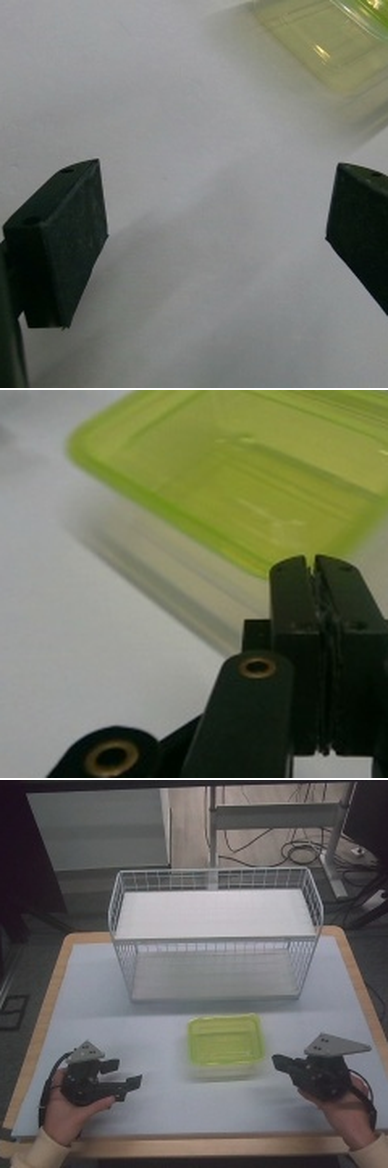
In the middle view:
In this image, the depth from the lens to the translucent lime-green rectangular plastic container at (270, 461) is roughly 257 millimetres.
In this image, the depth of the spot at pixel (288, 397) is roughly 230 millimetres.
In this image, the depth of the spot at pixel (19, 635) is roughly 227 millimetres.
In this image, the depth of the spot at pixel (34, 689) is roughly 207 millimetres.
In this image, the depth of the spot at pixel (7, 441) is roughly 334 millimetres.
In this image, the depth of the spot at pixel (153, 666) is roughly 199 millimetres.
